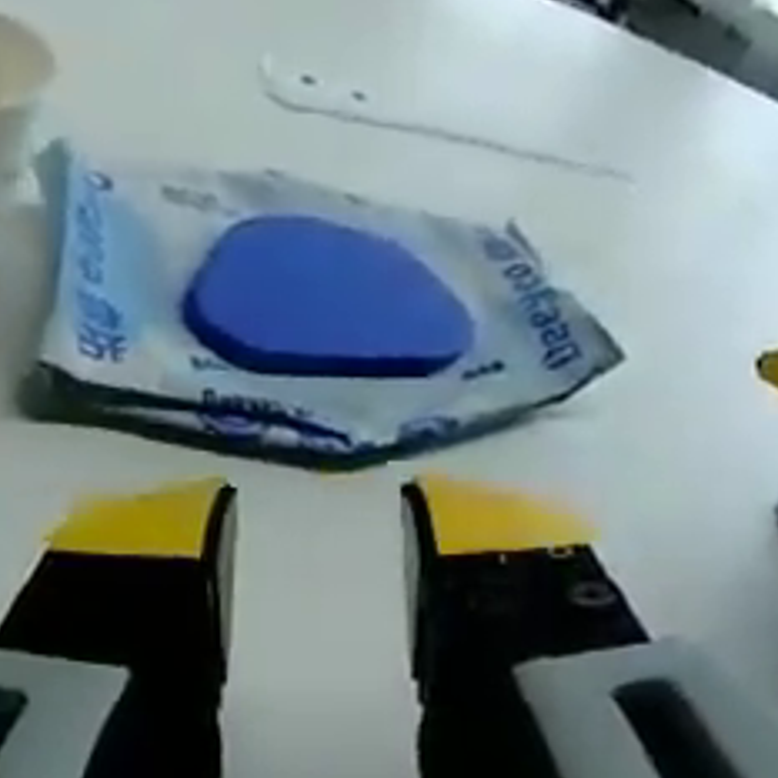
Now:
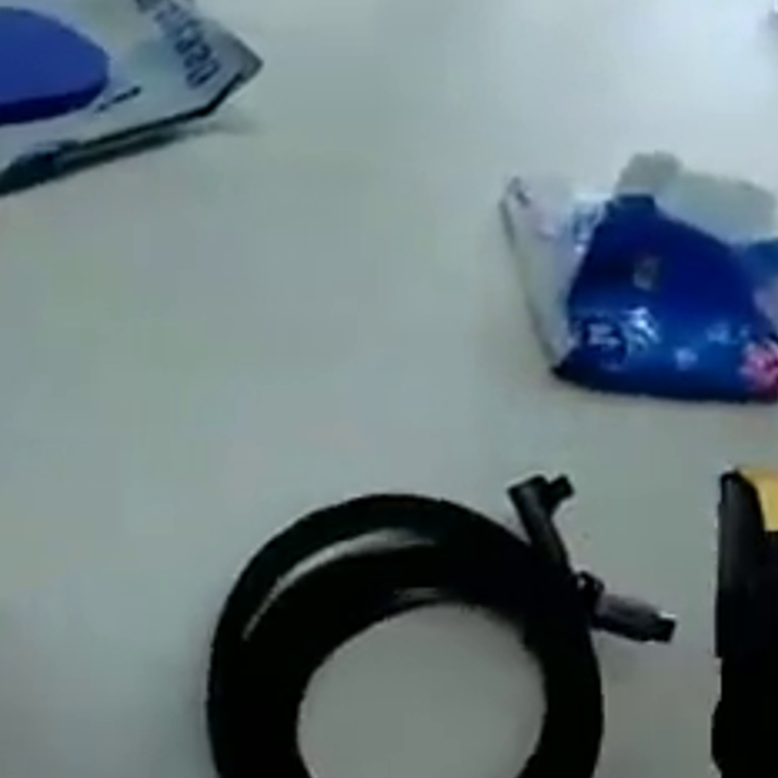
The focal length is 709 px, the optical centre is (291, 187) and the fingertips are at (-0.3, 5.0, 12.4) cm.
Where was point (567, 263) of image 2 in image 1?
out of view
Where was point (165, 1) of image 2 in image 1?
[515, 257]
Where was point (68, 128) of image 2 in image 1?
[443, 400]
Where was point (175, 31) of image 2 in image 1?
[530, 298]
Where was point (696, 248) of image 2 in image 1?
out of view
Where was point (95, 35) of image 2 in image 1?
[454, 286]
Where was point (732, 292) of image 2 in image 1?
out of view
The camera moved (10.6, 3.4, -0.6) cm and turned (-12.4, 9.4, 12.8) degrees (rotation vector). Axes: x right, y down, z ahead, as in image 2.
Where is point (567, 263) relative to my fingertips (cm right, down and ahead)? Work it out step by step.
In image 1: out of view, so can't triangulate
Depth by eye: about 25.0 cm
Right of the camera: about 10.3 cm
Down from the camera: about 2.8 cm
Offset = (right, down, depth) - fingertips = (10.3, 2.8, 25.0) - (-0.3, 5.0, 12.4) = (10.6, -2.2, 12.6) cm
Is that point where the fingertips would close? no
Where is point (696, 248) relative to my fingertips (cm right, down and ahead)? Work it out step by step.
In image 1: out of view, so can't triangulate
Depth by eye: about 26.3 cm
Right of the camera: about 17.1 cm
Down from the camera: about 2.6 cm
Offset = (right, down, depth) - fingertips = (17.1, 2.6, 26.3) - (-0.3, 5.0, 12.4) = (17.4, -2.4, 13.9) cm
Is that point where the fingertips would close? no
